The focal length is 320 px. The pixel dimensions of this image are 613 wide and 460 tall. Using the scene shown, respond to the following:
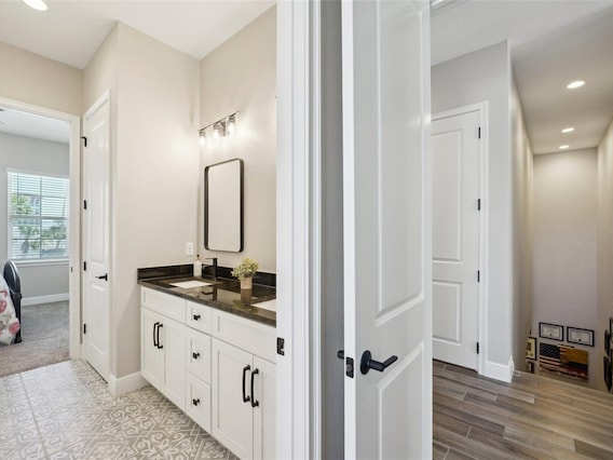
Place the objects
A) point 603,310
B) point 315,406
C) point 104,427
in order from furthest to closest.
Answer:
point 603,310, point 104,427, point 315,406

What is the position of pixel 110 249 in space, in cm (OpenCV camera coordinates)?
(-151, 15, 245)

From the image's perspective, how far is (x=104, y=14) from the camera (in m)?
2.35

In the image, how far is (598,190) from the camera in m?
5.43

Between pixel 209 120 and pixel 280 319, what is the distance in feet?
7.53

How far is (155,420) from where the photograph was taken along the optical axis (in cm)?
209

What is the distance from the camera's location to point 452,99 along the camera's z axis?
288 centimetres

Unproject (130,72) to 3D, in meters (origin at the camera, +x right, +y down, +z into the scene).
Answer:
(-1.37, -1.21, 2.47)

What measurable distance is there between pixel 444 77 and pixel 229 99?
193 centimetres

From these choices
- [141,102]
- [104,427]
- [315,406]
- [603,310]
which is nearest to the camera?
[315,406]

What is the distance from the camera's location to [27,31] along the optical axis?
2.53 m

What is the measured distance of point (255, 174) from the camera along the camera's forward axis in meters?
2.43

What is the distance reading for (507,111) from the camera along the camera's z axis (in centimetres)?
261

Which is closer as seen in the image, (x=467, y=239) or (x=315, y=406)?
(x=315, y=406)

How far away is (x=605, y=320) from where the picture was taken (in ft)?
15.6

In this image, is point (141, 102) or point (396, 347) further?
point (141, 102)

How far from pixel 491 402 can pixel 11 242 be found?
6715 mm

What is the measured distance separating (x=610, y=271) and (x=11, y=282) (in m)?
7.63

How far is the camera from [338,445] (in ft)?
3.71

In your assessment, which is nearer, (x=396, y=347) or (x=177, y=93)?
(x=396, y=347)

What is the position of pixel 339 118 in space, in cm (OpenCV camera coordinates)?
(12, -39, 114)

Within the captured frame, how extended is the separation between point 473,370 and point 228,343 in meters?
2.22

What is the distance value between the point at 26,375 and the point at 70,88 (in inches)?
103
